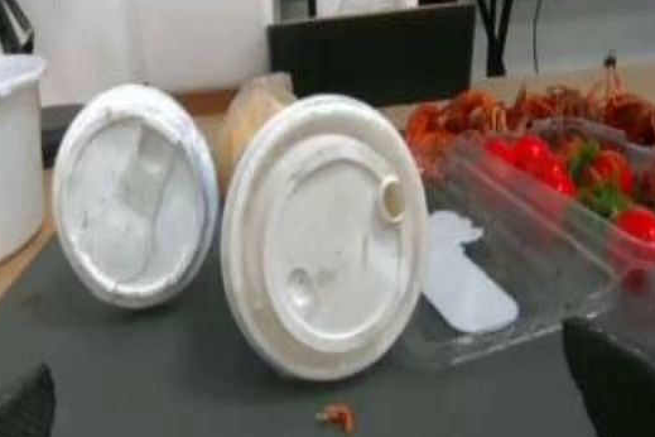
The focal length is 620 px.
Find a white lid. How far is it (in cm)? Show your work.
Position in the image: (323, 234)
Endpoints: (221, 238), (425, 238)
Span in pixels = 425 − 221 = 204 px
Physical span ≈ 8.5 cm
Depth = focal length × physical span ÷ span in pixels = 620 × 8.5 ÷ 204 = 25.8 cm
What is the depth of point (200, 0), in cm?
72.4
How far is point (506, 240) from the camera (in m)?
0.34
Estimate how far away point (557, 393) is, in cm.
24.0
